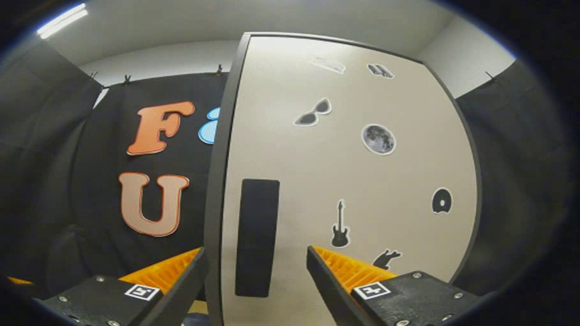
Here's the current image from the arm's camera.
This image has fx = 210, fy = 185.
the spot at (395, 97) distance to camera	274 millimetres
the spot at (133, 237) range from camera	530 millimetres
estimated depth of the spot at (341, 295)	75 millimetres
the spot at (171, 152) distance from the spot at (341, 295)	730 millimetres
depth at the spot at (171, 152)	638 millimetres
